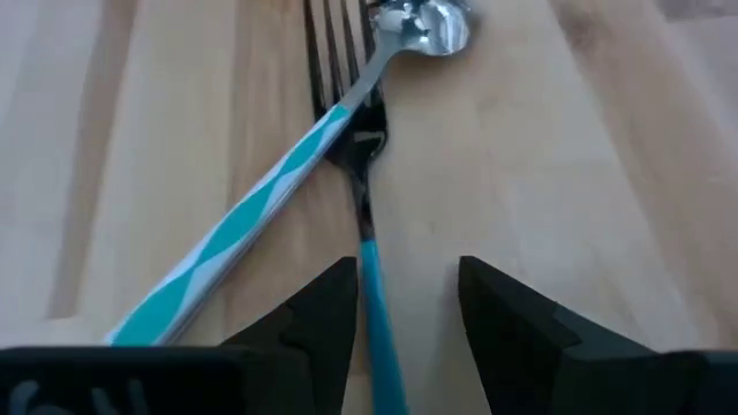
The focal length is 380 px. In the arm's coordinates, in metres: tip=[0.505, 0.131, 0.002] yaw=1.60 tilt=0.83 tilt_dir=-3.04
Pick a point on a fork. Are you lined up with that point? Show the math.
Fork: at (368, 231)
Spot straight below the gripper: (410, 272)
Offset right in the image ≈ -0.013 m
Offset up in the image ≈ 0.011 m
Image right, in the arm's axes = (cos(yaw), sin(yaw)) = (cos(1.60), sin(1.60)) = (-0.029, 1.000)
Image up, in the arm's axes = (-sin(yaw), cos(yaw)) = (-1.000, -0.029)
Move = offset right · image right + offset up · image up = -0.013 · (-0.029, 1.000) + 0.011 · (-1.000, -0.029) = (-0.011, -0.013) m
Target = tip + move = (0.505, 0.131) + (-0.011, -0.013) = (0.494, 0.118) m
Length of the move = √((-0.011)² + (-0.013)²) = 0.017 m
Lined up (within 0.02 m)? 0.017 < 0.02, so yes
